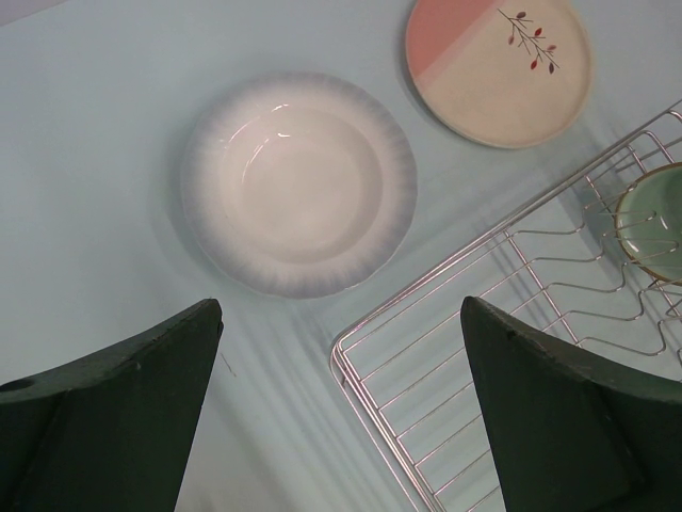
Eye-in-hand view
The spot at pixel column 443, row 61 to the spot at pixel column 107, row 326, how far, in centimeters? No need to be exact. 42 centimeters
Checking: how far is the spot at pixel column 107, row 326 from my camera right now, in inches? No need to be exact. 14 inches
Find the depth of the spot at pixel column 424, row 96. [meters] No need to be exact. 0.42 meters
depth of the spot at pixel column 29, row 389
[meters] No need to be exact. 0.07 meters
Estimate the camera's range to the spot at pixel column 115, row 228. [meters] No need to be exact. 0.38 meters
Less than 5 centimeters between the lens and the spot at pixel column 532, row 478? No
